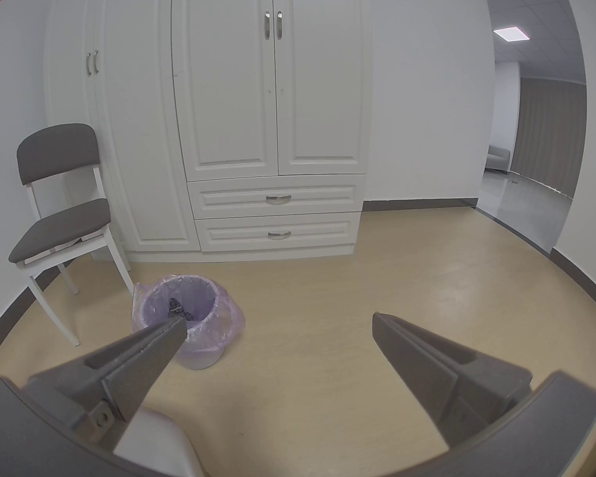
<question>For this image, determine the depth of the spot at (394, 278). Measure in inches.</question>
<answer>About 37.4 in from the camera.</answer>
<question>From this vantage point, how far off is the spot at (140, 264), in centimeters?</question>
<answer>Its depth is about 93.9 cm.</answer>
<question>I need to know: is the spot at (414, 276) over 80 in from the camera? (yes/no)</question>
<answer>no</answer>
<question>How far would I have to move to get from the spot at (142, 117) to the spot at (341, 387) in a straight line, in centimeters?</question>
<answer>It's about 119.9 cm.</answer>
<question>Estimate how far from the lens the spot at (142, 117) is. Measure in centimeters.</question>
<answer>Its depth is about 58.5 cm.</answer>
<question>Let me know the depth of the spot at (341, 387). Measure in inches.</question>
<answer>Roughly 21.0 in from the viewpoint.</answer>
